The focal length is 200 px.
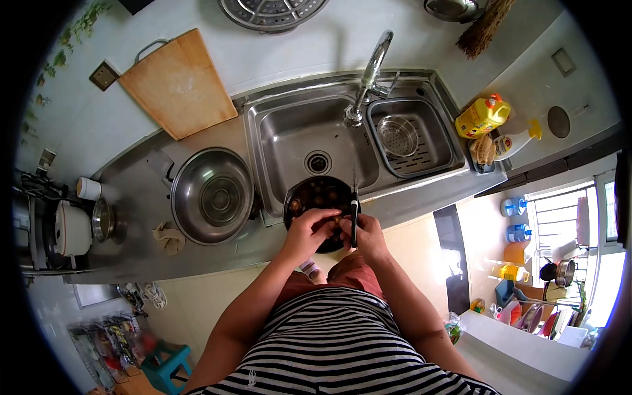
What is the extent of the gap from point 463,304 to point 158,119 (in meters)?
2.268

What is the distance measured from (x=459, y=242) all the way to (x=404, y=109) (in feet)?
4.001

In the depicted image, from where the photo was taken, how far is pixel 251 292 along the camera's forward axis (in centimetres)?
32.7

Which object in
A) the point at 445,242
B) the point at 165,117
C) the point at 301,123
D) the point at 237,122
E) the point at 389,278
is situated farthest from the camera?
the point at 445,242

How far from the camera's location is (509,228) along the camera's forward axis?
143.0 centimetres

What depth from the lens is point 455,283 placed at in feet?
4.239

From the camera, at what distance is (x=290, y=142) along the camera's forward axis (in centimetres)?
79.7

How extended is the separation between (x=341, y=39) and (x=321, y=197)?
47.2 cm

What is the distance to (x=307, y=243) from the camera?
1.188 feet

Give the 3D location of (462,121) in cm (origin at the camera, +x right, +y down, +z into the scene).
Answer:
(53.2, -29.5, 59.4)

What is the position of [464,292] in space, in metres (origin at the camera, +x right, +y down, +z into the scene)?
(1.231, 0.809, 1.289)

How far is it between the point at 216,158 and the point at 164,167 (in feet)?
0.819

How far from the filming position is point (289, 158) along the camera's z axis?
30.91 inches

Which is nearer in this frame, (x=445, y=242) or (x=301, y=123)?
(x=301, y=123)

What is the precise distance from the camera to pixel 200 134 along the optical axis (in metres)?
0.605

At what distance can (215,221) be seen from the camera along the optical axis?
21.17 inches

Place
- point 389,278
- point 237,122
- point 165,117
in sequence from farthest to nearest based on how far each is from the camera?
1. point 237,122
2. point 165,117
3. point 389,278

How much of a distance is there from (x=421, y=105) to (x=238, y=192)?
32.28 inches

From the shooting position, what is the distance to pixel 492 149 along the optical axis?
57.1cm

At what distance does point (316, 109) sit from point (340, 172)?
26.5 cm

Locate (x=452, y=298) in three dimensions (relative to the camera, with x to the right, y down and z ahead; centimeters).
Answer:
(107.6, 82.8, 127.1)

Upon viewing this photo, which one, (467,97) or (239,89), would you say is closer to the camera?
(239,89)
